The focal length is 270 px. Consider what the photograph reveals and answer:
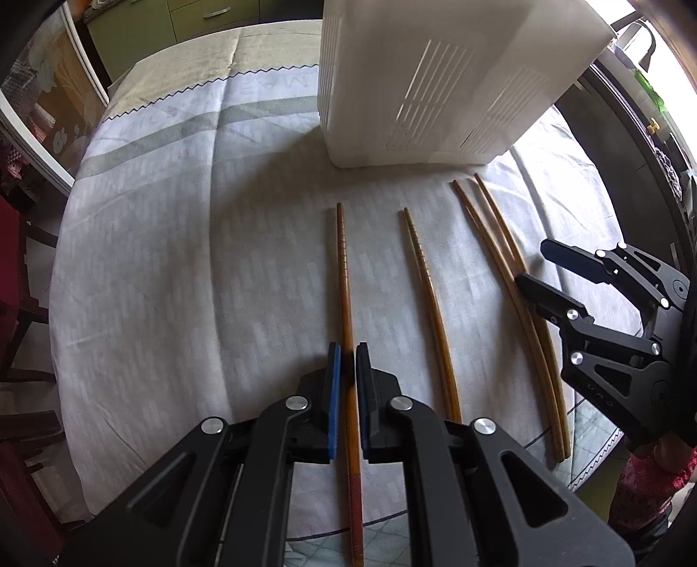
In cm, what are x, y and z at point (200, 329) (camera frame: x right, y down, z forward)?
(-7.7, 2.3, 12.5)

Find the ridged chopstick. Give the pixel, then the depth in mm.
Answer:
(435, 311), 143 mm

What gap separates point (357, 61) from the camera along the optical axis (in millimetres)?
78

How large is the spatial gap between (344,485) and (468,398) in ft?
0.283

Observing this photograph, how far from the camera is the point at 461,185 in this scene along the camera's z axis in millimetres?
168

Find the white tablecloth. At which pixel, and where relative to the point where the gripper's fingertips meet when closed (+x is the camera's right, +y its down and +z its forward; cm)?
[183, 244], offset (-9.4, -5.9, 0.3)

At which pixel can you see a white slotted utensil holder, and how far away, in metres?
[440,83], 0.092 metres

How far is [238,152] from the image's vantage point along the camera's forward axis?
0.151 meters

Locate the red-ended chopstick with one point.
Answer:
(346,284)

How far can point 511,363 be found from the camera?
144mm

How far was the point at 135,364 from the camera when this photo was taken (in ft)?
0.372

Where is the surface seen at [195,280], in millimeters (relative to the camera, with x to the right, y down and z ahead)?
(-82, -3, 130)

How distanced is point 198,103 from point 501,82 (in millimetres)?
218

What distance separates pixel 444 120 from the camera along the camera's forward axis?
4.71 inches

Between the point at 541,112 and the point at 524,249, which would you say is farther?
the point at 524,249

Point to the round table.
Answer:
[392,539]

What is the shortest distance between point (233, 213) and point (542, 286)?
0.633 ft

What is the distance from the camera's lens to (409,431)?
0.229ft

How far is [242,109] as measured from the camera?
0.161m

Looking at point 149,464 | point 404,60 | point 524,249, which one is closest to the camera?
point 404,60

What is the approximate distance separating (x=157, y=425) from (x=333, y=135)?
18.9 centimetres

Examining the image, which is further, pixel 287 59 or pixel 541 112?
pixel 287 59
